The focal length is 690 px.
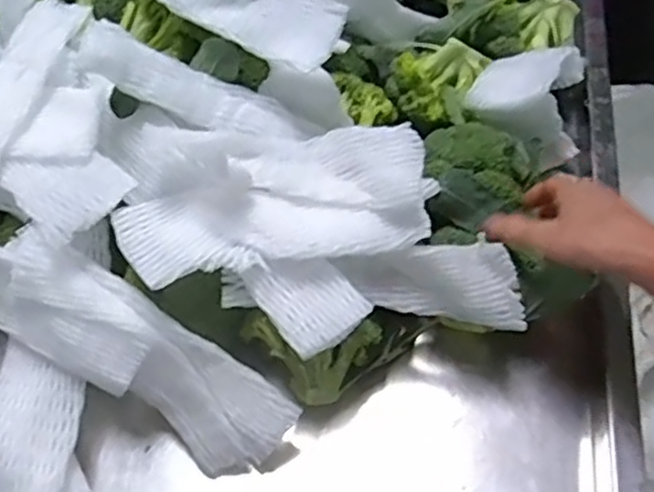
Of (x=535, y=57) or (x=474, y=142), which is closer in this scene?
(x=474, y=142)

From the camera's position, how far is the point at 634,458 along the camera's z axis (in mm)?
529

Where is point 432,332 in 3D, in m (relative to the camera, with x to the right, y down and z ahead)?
(0.093, 0.077, 0.633)

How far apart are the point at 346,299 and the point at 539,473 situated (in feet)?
0.671

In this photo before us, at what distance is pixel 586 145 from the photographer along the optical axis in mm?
721

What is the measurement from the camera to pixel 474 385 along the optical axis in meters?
0.609

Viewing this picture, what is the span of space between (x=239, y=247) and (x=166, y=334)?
0.085 metres

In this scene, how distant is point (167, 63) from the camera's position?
1.707 feet

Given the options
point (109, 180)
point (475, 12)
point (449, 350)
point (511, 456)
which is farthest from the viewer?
point (475, 12)

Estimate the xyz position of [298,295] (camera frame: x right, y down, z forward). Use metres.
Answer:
(-0.021, 0.036, 0.513)

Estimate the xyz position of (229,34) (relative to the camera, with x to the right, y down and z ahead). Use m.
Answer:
(-0.077, -0.166, 0.535)

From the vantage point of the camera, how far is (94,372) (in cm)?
50.8

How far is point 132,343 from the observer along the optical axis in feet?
1.646

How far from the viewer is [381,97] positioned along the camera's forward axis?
66.8 cm

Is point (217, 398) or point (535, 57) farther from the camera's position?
point (535, 57)

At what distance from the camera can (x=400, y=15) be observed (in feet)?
2.387

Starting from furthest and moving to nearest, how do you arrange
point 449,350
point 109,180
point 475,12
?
point 475,12
point 449,350
point 109,180

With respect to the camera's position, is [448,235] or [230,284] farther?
[448,235]

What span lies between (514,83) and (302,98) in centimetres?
20.3

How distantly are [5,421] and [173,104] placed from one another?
27.0 centimetres

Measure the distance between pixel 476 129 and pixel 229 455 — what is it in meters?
0.365

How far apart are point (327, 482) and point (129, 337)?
0.662ft

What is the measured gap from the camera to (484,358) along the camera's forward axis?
0.621 meters
